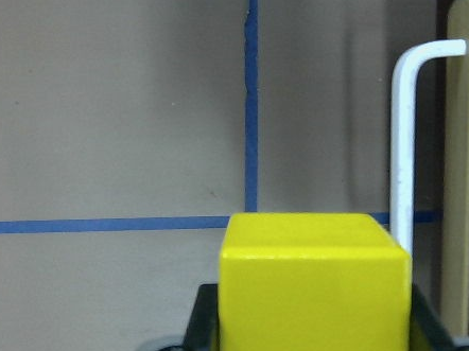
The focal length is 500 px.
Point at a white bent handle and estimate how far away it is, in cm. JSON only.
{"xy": [403, 82], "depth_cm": 23.5}
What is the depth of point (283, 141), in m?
0.39
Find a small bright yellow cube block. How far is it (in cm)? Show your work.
Pixel: (314, 284)
Opposite edges: (219, 309), (409, 309)
Size in the image = 409 − 219 = 190 px
Actual size ≈ 5.1 cm
Depth = focal length × actual size / size in the image = 500 × 5.1 / 190 = 13.4 cm
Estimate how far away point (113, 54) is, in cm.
37.1
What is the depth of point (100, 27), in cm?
36.7
